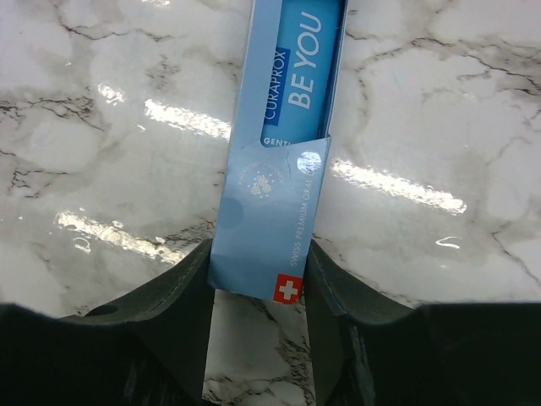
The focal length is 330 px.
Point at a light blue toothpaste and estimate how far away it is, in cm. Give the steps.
Location: (308, 21)
Edge pixels: (273, 68), (328, 77)
Size in the image = √((328 - 273)² + (77 - 68)²) = 56 px
Actual size ≈ 2.2 cm
Depth = focal length · actual size / size in the image = 330 · 2.2 / 56 = 13.0 cm
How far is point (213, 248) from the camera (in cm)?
12.6
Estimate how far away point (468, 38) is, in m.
0.156
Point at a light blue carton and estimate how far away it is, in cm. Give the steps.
Location: (273, 183)
Edge pixels: (231, 137), (327, 153)
Size in the image = √((327 - 231)² + (153 - 137)²) = 97 px
Actual size ≈ 3.6 cm
Depth = focal length · actual size / size in the image = 330 · 3.6 / 97 = 12.2 cm
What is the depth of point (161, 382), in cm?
6.3
